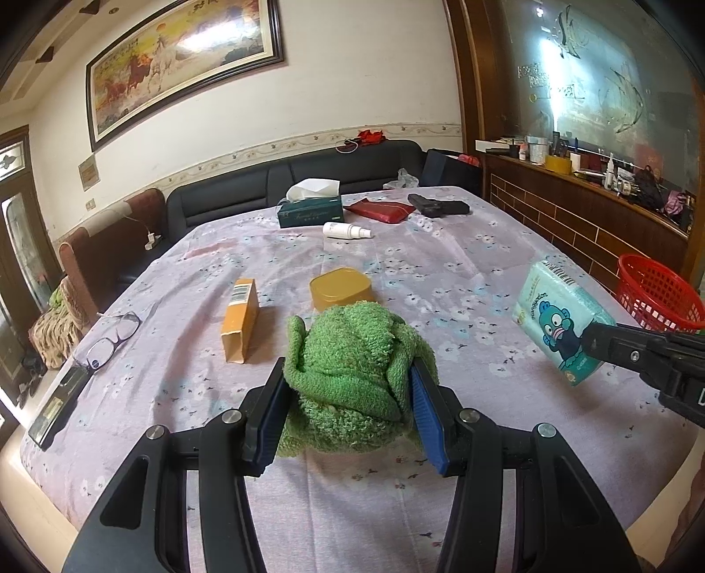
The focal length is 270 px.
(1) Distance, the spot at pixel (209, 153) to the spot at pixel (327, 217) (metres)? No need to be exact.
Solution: 1.66m
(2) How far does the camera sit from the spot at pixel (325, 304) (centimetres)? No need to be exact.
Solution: 30cm
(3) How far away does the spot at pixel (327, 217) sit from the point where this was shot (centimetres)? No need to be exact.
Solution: 57cm
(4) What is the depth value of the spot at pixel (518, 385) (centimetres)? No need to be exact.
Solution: 20cm
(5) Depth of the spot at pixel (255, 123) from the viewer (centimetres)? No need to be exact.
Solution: 152cm
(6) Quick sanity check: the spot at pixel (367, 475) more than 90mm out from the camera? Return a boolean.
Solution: True
